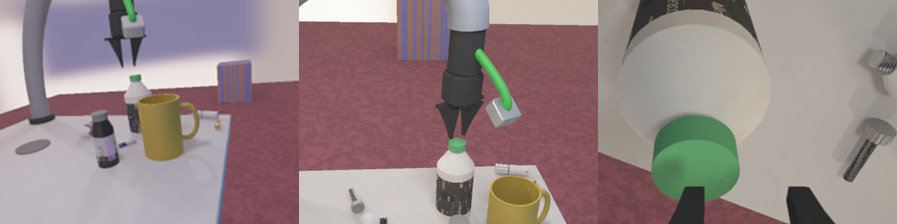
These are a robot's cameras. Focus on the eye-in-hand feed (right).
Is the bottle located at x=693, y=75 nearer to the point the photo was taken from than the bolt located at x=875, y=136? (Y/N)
Y
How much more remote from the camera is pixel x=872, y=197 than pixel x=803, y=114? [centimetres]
7.3 centimetres
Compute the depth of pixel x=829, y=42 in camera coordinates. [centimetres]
27.3 centimetres
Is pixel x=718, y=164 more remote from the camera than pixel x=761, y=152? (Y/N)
N
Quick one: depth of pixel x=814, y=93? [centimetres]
29.8 centimetres
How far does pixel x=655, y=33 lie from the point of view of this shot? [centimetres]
14.2 centimetres
